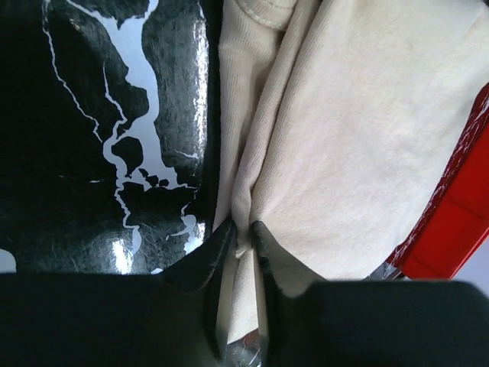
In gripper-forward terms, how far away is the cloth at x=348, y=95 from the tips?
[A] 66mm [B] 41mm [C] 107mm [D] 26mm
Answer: [B]
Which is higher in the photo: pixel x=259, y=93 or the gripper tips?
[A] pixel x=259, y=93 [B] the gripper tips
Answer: [A]
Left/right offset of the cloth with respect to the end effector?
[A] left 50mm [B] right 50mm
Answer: [B]
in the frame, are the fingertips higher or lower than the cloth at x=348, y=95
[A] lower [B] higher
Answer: [A]
